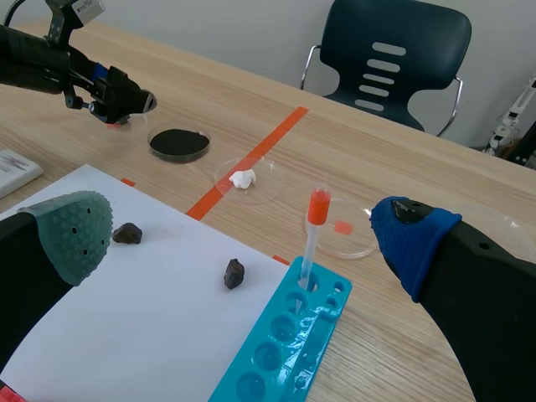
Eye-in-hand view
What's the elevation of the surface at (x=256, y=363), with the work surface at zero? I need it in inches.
2.9 in
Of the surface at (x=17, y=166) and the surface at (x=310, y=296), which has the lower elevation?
The surface at (x=17, y=166)
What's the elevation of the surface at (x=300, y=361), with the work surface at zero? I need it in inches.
2.7 in
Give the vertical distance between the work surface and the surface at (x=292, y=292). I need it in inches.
2.9 in
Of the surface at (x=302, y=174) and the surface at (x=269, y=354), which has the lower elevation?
The surface at (x=302, y=174)
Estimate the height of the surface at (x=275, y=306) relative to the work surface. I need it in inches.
2.8 in
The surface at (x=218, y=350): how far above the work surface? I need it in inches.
0.0 in
